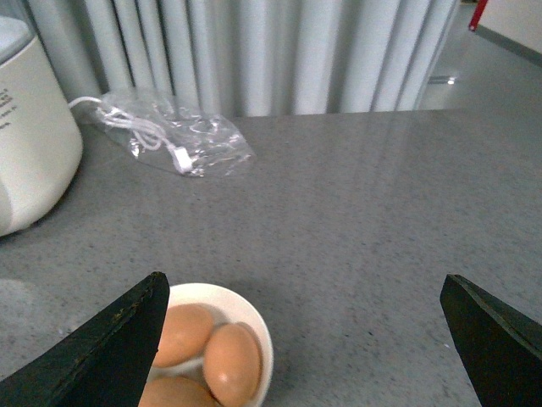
Input: State the up/down offset of the egg at (232,359) from the gripper's pointing line in the tool frame.
Output: down by 13.6 centimetres
Input: How much approach distance remains between the fingertips and the bowl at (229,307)?
Output: 11.8 centimetres
Input: how far is the egg at (232,359) in front of gripper along the direction its pointing
Output: 7.2 centimetres
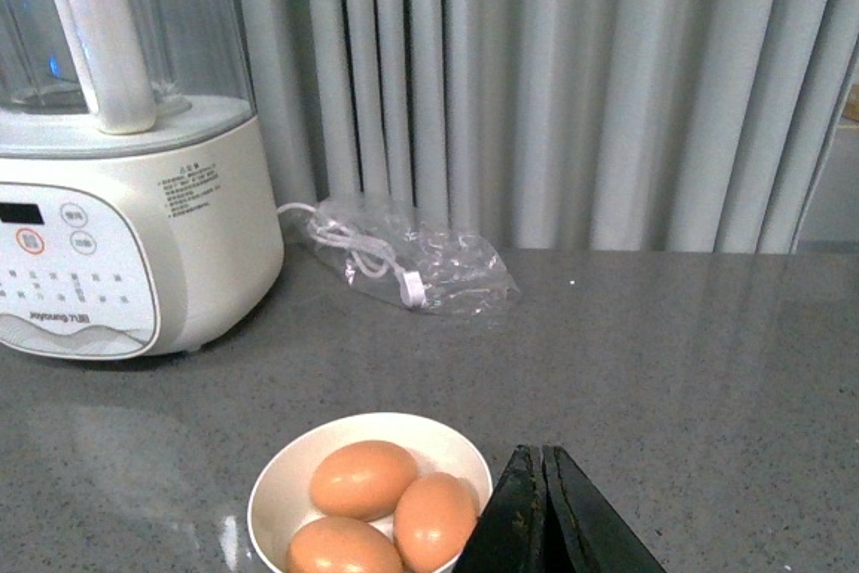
Input: State the up/down offset of the bowl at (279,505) from the gripper's pointing line in the tool frame.
Output: down by 16.0 centimetres
Input: How much approach distance remains between the fingertips and the bowl?
Output: 14.2 centimetres
Input: how far is the egg at (359,482) in front of gripper along the direction its pointing
Output: 15.1 centimetres
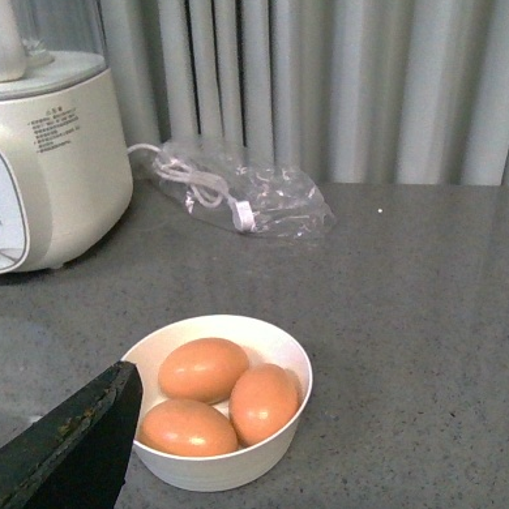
Input: How much approach distance remains between the fingertips and the bowl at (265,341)?
Output: 20.1 centimetres
Input: how far is the egg at (204,367) in front of gripper along the direction its pointing
Output: 17.2 centimetres
